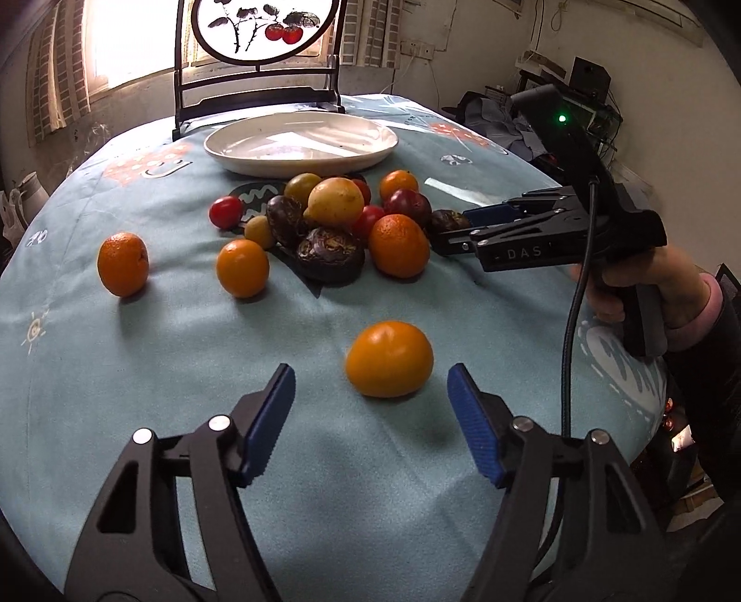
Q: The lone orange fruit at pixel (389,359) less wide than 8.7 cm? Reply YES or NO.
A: YES
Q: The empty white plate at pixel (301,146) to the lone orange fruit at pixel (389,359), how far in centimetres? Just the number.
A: 33.6
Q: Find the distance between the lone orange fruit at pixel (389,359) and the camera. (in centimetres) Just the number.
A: 12.1
